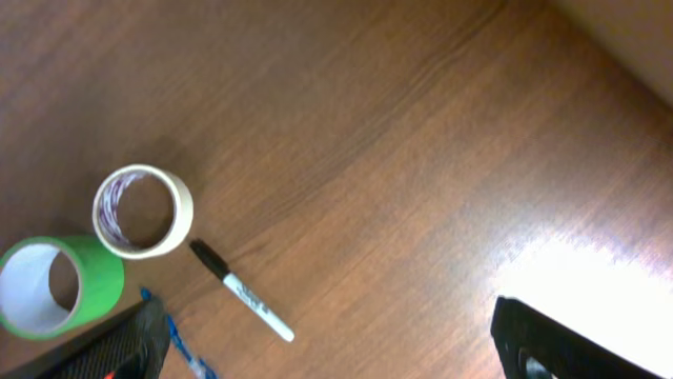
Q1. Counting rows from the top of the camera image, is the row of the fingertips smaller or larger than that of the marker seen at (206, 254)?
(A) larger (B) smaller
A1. A

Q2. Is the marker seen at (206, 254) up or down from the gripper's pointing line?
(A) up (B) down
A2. B

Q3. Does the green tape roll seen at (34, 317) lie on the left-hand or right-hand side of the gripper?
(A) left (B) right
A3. A

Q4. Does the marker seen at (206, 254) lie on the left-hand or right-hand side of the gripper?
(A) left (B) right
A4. A

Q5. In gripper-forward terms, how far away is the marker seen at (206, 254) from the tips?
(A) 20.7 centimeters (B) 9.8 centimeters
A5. A

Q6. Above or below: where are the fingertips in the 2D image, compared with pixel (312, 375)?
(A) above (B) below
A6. A

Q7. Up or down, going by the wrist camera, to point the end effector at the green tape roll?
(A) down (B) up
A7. A

